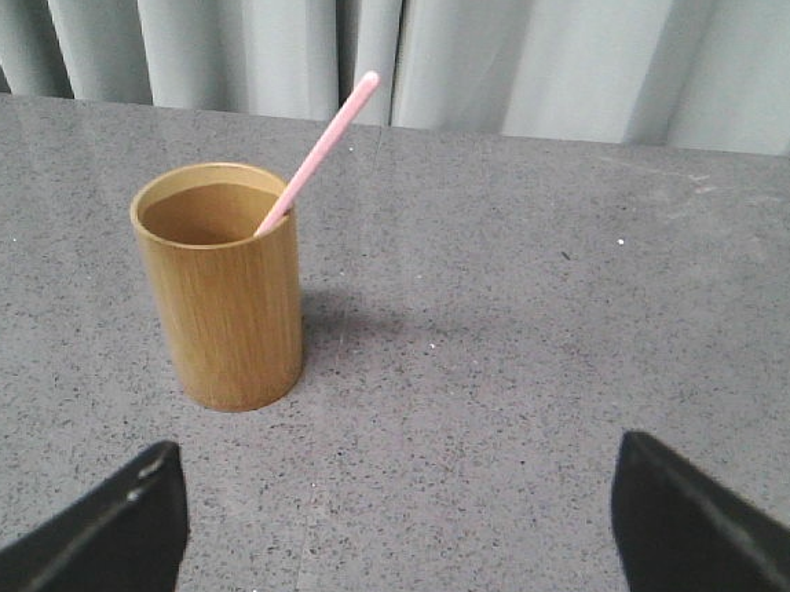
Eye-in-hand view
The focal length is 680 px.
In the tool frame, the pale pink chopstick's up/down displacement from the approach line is 0.026 metres up.
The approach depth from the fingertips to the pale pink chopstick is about 0.224 metres.
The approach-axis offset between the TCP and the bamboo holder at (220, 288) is 0.226 metres.
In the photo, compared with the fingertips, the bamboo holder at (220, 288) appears higher.
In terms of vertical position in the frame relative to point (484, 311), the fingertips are further down.
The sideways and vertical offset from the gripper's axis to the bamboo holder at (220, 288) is 0.095 metres left and 0.043 metres down.
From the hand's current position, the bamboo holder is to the left.
